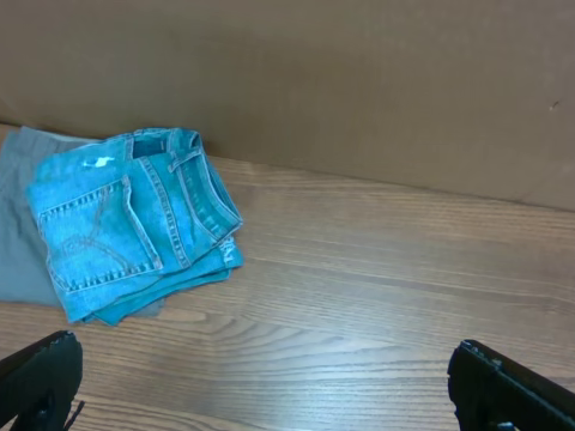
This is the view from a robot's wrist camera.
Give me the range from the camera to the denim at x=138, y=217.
48.9 centimeters
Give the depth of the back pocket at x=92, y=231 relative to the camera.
49.2 centimeters
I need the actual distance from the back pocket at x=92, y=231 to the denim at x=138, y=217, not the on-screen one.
6.2 centimeters
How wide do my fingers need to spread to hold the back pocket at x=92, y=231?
11.9 centimeters
